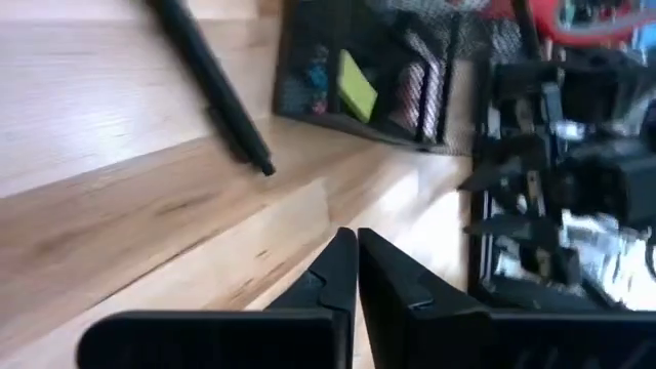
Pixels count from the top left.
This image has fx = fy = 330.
Would you say the dark pen @ x=213, y=84 lies more than 6 cm from where the camera is?
[A] Yes [B] No
A

What's the distance to the point at x=364, y=30 from the camera position?
[A] 11 cm [B] 20 cm
B

Find the distance between the point at x=420, y=291 and the camera.
[A] 9 cm [B] 6 cm
B

Work out how far the point at x=358, y=23 is from the point at x=46, y=295.
[A] 19 cm [B] 11 cm
A

Distance of the point at x=46, y=295 from the lens?
[A] 9 cm [B] 6 cm
A

In the actual world, the dark pen @ x=213, y=84 is how far from the point at x=420, y=291?
[A] 8 cm [B] 11 cm [C] 5 cm
B

How much distance separates the camera from the point at x=466, y=316?
[A] 16 cm [B] 4 cm [C] 8 cm [D] 33 cm
B

